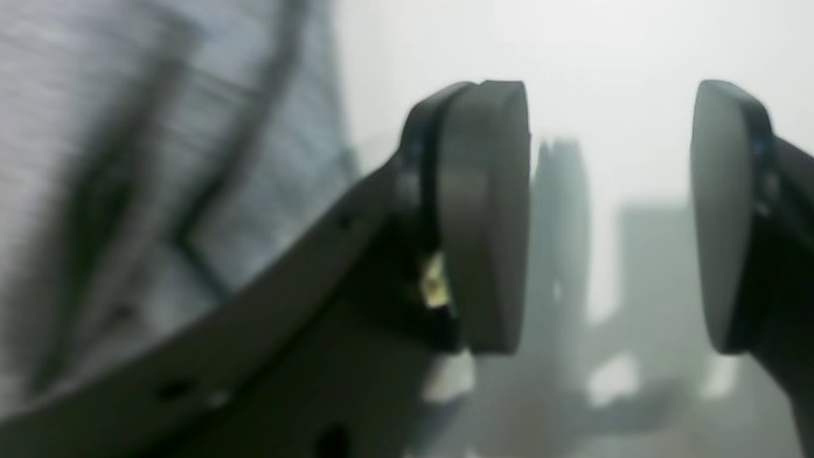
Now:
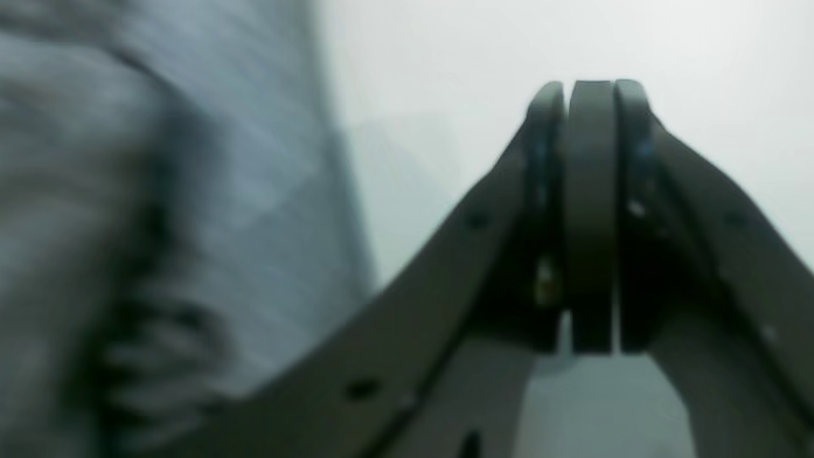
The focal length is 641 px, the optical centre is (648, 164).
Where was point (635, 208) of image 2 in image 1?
on the gripper
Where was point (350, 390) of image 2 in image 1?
on the gripper
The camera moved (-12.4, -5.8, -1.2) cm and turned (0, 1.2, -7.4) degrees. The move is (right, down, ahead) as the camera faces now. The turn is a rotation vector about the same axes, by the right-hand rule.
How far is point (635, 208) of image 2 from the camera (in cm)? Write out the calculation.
Same point in image 1: it moves with the camera, so can't triangulate
Depth by eye ~ 9.2 cm
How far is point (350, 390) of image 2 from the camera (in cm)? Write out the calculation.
Same point in image 1: it moves with the camera, so can't triangulate
Depth by eye ~ 5.8 cm
